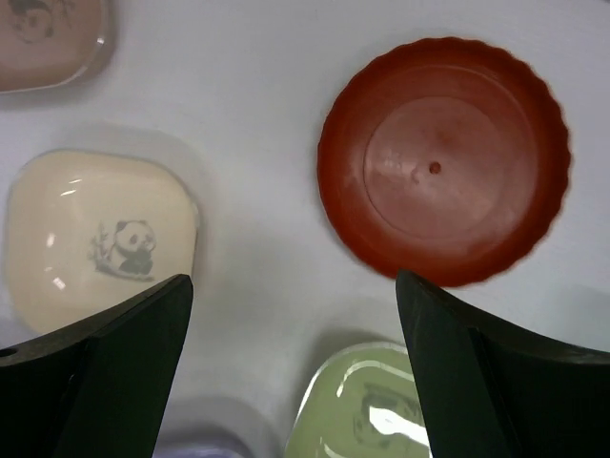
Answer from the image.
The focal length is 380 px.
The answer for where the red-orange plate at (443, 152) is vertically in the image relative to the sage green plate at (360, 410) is up.
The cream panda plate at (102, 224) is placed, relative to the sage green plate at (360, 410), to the left in this shot.
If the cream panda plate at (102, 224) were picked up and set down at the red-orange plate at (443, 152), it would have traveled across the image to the right.
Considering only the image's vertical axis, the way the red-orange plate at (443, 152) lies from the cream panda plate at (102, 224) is up.
